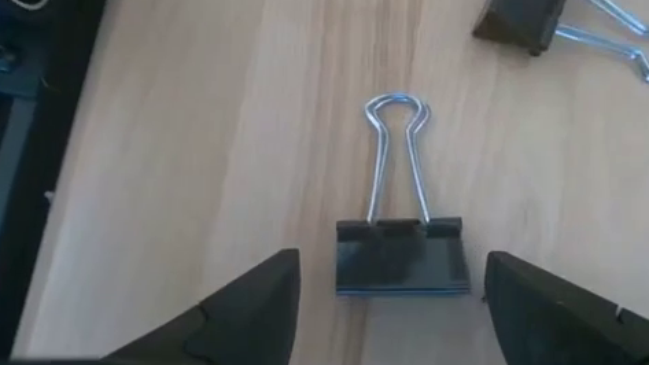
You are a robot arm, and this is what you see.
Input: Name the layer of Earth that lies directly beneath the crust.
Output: The mantle lies directly beneath Earth's crust.
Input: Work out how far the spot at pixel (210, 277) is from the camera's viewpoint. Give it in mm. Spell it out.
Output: one hundred twenty-five millimetres
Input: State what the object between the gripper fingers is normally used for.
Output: Holding sheets of paper together
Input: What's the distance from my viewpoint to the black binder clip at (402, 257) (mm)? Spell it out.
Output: one hundred eleven millimetres
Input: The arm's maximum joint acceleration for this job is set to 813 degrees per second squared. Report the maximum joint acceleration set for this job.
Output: The maximum joint acceleration is set to 813 degrees per second squared.
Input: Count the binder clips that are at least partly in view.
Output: There are two binder clips in view.
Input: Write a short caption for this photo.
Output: Gripper reaching toward office clips
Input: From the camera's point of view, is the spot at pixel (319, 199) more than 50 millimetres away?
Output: yes
